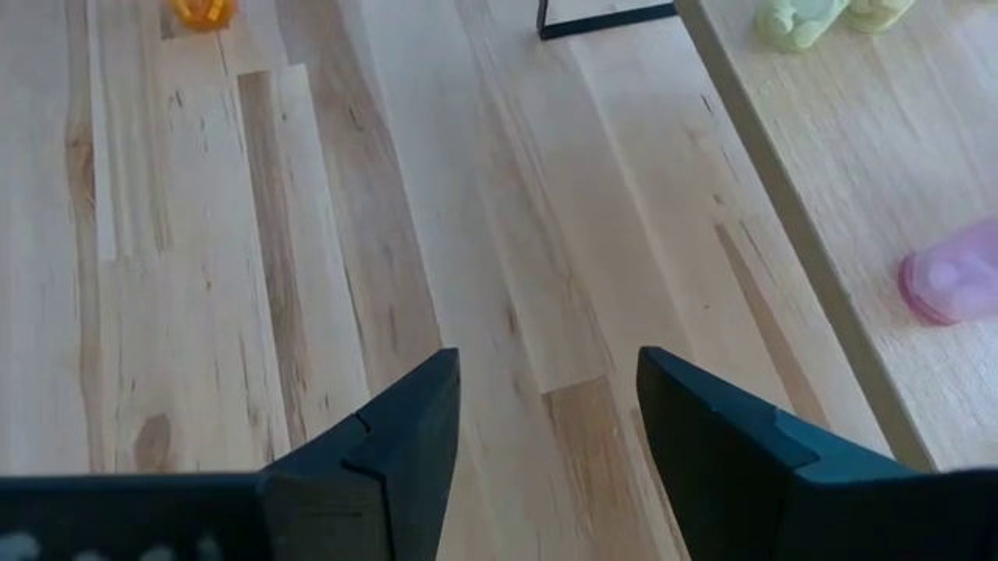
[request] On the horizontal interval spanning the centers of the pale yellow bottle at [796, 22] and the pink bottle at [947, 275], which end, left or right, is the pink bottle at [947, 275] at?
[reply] Right
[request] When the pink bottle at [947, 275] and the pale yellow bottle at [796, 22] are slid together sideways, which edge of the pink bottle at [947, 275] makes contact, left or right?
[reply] Left
